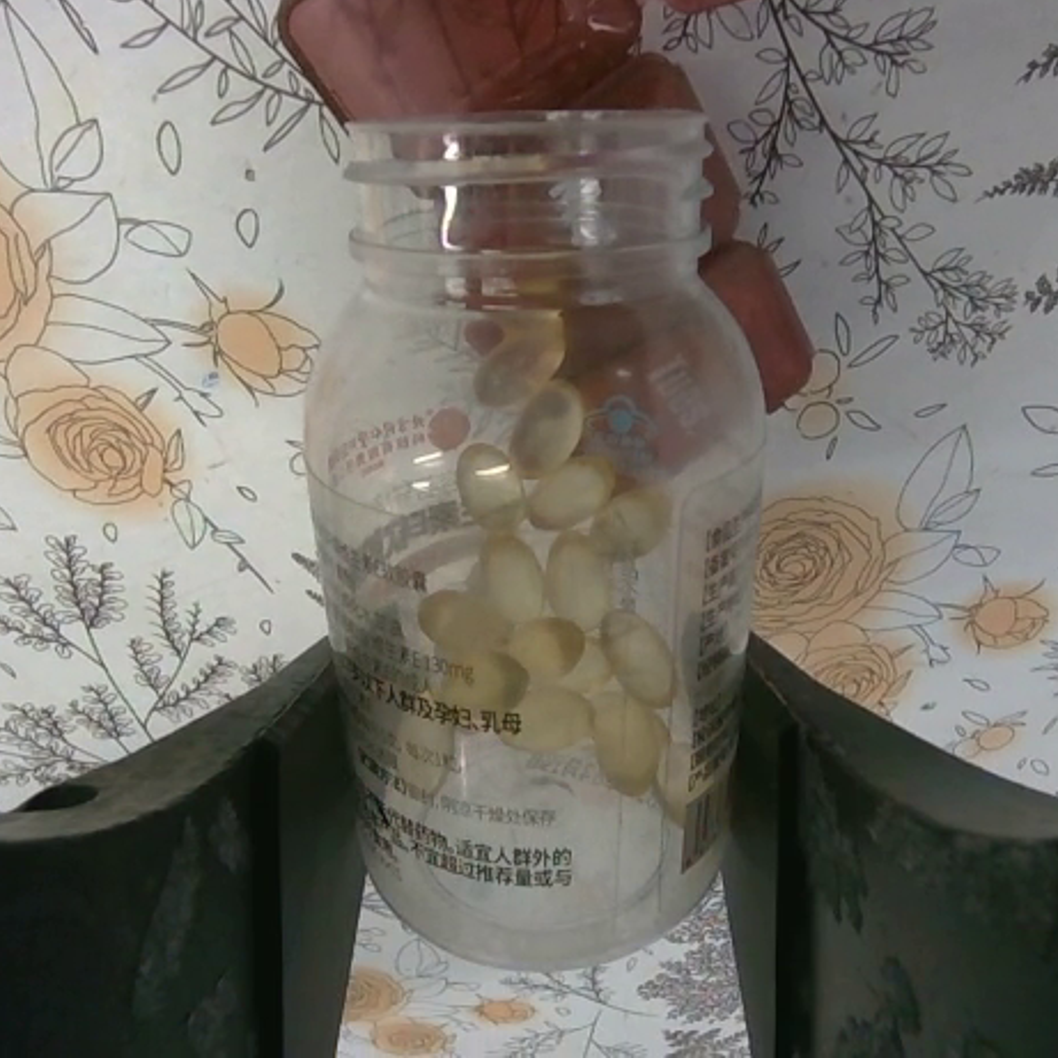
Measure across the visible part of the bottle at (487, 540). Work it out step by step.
Physical size ≈ 4.8 cm
Endpoints: (317, 540), (756, 540)
Size in pixels = 756 - 317 = 439 px
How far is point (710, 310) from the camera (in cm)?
9.4
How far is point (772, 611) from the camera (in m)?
0.202
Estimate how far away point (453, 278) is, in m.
0.081
